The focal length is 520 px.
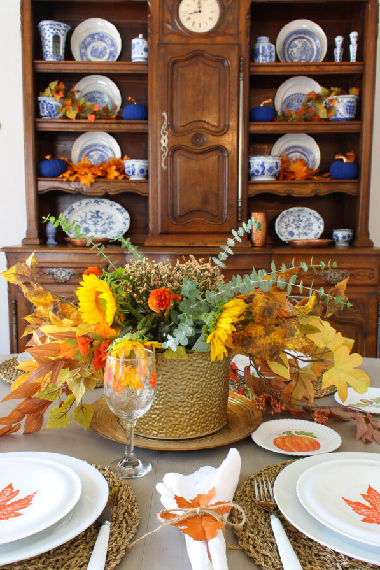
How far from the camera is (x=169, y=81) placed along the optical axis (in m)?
2.63

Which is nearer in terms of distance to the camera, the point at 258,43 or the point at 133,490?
the point at 133,490

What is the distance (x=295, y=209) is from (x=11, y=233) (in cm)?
166

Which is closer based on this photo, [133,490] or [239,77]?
[133,490]

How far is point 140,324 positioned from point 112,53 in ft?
8.24

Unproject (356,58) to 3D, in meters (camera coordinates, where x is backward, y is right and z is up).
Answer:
(-2.77, 0.88, 1.19)

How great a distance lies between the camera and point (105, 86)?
295cm

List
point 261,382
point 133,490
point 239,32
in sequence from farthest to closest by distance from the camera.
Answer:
point 239,32 > point 261,382 > point 133,490

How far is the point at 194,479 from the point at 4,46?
3.03m

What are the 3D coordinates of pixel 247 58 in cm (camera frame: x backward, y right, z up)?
(-263, 29, 113)

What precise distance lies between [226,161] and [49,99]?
97 cm

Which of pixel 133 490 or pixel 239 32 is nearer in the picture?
pixel 133 490

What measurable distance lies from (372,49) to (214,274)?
2311 mm

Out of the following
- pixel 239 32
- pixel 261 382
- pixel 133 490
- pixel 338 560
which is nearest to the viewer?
pixel 338 560

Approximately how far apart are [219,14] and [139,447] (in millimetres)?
2413

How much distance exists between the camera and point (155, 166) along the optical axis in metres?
2.68

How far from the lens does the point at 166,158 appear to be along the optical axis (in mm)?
2683

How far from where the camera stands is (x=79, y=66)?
8.75ft

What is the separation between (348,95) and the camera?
270cm

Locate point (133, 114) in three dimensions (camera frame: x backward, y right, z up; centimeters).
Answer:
(-274, -30, 89)

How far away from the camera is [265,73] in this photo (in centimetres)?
269

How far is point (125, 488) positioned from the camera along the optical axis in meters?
0.66

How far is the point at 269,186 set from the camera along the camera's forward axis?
2.74 m
